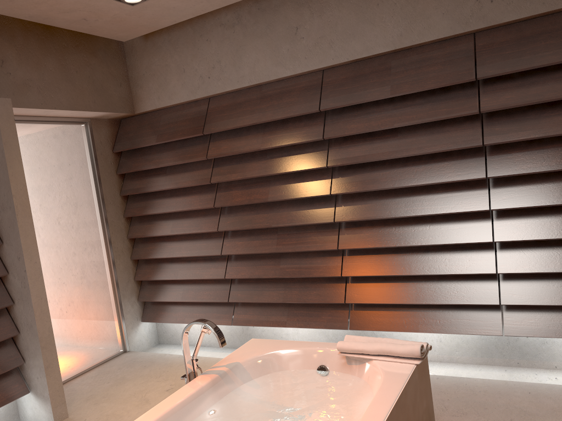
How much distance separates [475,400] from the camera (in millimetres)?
2585

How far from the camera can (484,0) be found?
9.08 feet

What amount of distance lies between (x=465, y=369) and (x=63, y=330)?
9.46 ft

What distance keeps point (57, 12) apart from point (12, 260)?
1.54m

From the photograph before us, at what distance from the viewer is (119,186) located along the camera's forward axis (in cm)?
425

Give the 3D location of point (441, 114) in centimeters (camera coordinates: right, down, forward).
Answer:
(96, -57, 290)

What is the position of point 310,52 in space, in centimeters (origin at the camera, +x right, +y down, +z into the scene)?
(20, -107, 330)

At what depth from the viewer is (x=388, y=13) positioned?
3027 mm

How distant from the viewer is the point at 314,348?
7.52 feet

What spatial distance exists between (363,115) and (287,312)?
5.05ft

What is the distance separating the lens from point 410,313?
10.5 ft

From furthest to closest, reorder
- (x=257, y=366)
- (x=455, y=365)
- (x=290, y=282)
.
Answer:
(x=290, y=282), (x=455, y=365), (x=257, y=366)

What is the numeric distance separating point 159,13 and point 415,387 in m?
2.77

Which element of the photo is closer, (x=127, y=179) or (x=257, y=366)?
(x=257, y=366)

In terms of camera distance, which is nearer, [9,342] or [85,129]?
[9,342]

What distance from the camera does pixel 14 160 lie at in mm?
2895

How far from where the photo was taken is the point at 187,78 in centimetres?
382

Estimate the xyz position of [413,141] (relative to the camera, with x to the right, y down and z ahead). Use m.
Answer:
(0.82, -0.43, 3.03)

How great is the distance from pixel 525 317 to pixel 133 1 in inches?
119

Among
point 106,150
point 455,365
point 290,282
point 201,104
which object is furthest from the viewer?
point 106,150

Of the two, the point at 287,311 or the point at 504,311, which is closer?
the point at 504,311

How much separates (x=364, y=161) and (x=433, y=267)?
80cm

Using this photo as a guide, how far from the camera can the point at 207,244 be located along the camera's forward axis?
3907 millimetres
